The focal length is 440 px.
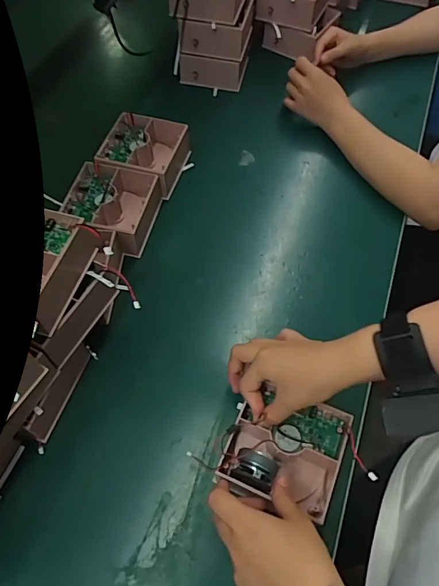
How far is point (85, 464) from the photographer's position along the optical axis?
421 mm

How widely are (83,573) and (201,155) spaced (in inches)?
20.69

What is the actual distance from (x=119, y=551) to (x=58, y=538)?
0.056 m

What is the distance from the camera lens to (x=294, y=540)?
0.998 feet

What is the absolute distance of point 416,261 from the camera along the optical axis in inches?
30.25

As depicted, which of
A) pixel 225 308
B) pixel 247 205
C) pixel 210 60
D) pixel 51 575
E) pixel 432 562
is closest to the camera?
pixel 432 562

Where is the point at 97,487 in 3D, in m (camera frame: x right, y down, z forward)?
(-0.115, 0.184, 0.414)

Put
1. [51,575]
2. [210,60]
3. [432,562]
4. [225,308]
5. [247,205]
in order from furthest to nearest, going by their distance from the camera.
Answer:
[210,60]
[247,205]
[225,308]
[51,575]
[432,562]

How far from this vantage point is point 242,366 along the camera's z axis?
42.6 centimetres

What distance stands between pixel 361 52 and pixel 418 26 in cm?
11.6

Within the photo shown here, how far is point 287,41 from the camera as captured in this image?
0.743 metres

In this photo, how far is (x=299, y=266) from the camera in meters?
0.554

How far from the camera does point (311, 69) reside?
2.102 feet

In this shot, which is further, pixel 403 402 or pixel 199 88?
pixel 199 88

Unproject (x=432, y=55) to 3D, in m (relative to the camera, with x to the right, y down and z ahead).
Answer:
(0.378, -0.420, 0.772)

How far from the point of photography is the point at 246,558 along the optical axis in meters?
0.316

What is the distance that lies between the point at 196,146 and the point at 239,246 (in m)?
0.186

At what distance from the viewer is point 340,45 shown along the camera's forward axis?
701mm

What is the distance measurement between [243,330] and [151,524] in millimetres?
221

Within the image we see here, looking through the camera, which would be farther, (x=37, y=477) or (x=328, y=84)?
(x=328, y=84)

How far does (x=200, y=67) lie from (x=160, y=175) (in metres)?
0.252

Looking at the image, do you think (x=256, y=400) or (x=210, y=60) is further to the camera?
(x=210, y=60)

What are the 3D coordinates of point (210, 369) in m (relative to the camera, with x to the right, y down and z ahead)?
(-0.011, 0.087, 0.497)
